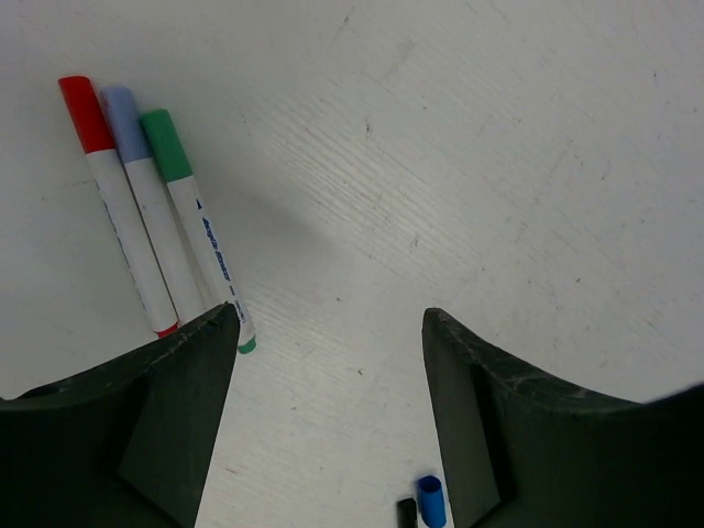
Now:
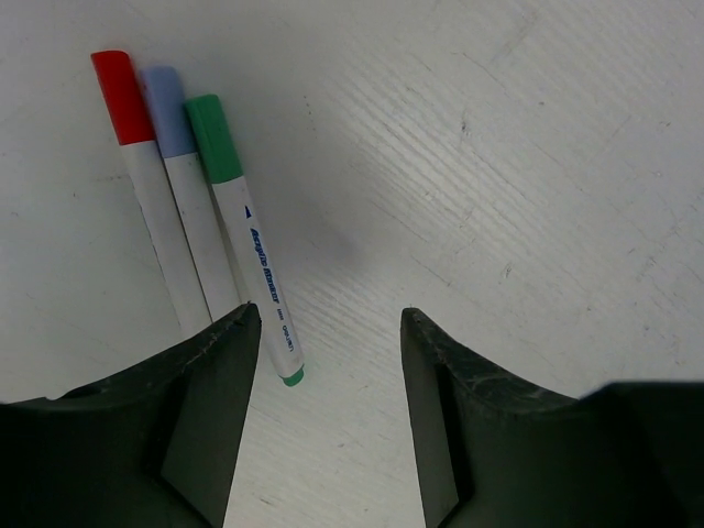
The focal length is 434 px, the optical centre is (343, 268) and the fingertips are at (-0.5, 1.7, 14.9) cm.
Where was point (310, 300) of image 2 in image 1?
[256, 278]
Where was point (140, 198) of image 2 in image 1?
[105, 198]
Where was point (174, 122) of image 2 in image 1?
[131, 133]
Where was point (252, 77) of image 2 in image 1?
[195, 94]
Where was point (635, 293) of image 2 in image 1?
[516, 253]
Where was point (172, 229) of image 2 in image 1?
[133, 222]
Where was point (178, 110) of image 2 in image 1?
[135, 123]
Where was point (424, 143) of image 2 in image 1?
[338, 142]
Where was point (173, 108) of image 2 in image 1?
[130, 121]
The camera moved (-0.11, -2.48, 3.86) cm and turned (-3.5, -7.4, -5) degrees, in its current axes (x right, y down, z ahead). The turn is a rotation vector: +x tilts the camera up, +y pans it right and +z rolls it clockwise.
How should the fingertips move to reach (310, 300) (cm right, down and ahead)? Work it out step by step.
Match in image 1: (256, 278)
Lens distortion: small
Without the rotation = (256, 278) rotated by (3.5, 7.4, 5) degrees = (314, 246)
Parallax in y = 246 − 300 = -54 px
Pixels from centre = 246 − 268 = -22 px
Depth = (focal length × move down − pixels from centre × move ahead) / parallax = (434 × (-2.48) − (-22) × 3.86) / (-54) = (-1076.32 − (-84.92)) / (-54) = -991.4 / (-54) = 18.4 cm
Right of the camera = (x − centre x) × depth / focal length = (310 − 343) × 18.4 / 434 = -1.4 cm
Down from the camera = (y − centre y) × depth / focal length = (300 − 268) × 18.4 / 434 = 1.4 cm
Offset = (right, down, depth) − fingertips = (-1.4, 1.4, 18.4) − (-0.5, 1.7, 14.9) = (-0.9, -0.3, 3.5) cm
Would the fingertips close on that exact spot? no
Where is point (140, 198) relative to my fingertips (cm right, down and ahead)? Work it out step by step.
Match in image 1: (105, 198)
Lens distortion: small
Without the rotation = (105, 198) rotated by (3.5, 7.4, 5) degrees = (179, 158)
Parallax in y = 158 − 198 = -40 px
Pixels from centre = 158 − 268 = -110 px
Depth = (focal length × move down − pixels from centre × move ahead) / parallax = (434 × (-2.48) − (-110) × 3.86) / (-40) = (-1076.32 − (-424.6)) / (-40) = -651.72 / (-40) = 16.3 cm
Right of the camera = (x − centre x) × depth / focal length = (140 − 343) × 16.3 / 434 = -7.6 cm
Down from the camera = (y − centre y) × depth / focal length = (198 − 268) × 16.3 / 434 = -2.6 cm
Offset = (right, down, depth) − fingertips = (-7.6, -2.6, 16.3) − (-0.5, 1.7, 14.9) = (-7.1, -4.3, 1.4) cm
Would the fingertips close on that exact spot? no
